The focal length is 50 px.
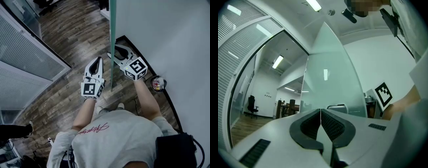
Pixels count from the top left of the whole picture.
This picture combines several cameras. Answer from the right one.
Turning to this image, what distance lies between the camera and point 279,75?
145.29 inches

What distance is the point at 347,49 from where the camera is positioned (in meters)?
1.181

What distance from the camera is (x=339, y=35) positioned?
5.878 ft

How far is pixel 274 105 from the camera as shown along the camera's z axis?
285.5cm

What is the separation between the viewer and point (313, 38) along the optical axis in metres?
1.791

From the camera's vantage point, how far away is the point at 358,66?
0.904 m

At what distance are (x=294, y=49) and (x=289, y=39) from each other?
62.9 cm

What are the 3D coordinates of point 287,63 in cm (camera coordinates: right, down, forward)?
(-241.6, -138.8, 309.9)

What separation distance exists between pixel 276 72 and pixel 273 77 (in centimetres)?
55.5

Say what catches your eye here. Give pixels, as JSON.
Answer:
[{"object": "frosted panel", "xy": [331, 77]}, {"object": "office chair", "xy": [251, 106]}]

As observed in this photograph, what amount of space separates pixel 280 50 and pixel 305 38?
228.6cm

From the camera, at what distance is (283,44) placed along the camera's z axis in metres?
2.030

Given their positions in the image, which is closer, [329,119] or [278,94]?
[329,119]

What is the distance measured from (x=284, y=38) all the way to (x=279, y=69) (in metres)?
2.339

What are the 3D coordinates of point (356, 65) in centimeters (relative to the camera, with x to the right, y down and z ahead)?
(65.6, -34.7, 92.0)

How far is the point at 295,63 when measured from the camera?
9.473 ft

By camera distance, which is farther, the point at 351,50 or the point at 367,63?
the point at 351,50

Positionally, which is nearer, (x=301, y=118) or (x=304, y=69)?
(x=301, y=118)
